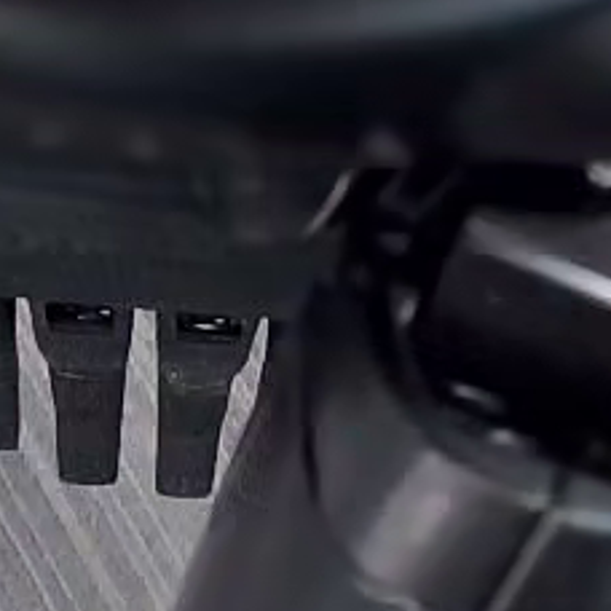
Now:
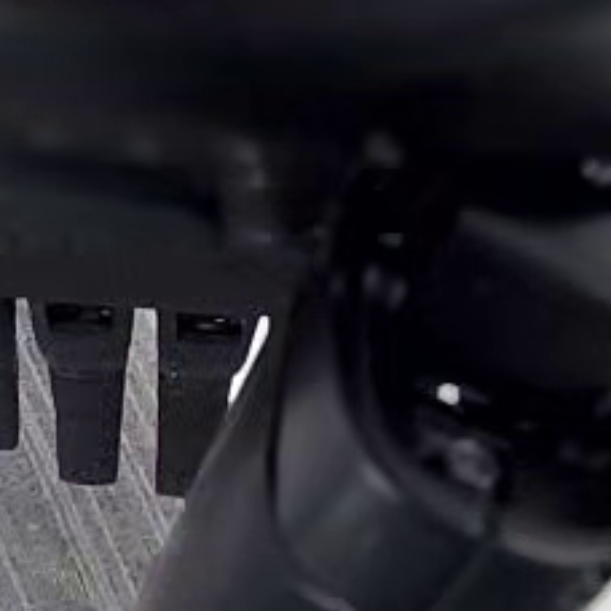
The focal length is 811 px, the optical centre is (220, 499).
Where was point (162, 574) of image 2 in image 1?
on the gripper
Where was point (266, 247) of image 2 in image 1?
on the gripper
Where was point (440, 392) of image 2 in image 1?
on the gripper
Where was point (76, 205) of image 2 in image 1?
on the gripper
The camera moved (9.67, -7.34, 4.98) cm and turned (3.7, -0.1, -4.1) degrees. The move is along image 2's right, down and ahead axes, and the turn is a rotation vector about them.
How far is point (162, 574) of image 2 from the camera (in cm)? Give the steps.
In image 1: it moves with the camera, so can't triangulate
Depth by eye ~ 6.8 cm
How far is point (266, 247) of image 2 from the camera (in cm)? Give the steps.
In image 1: it moves with the camera, so can't triangulate
Depth by eye ~ 6.3 cm
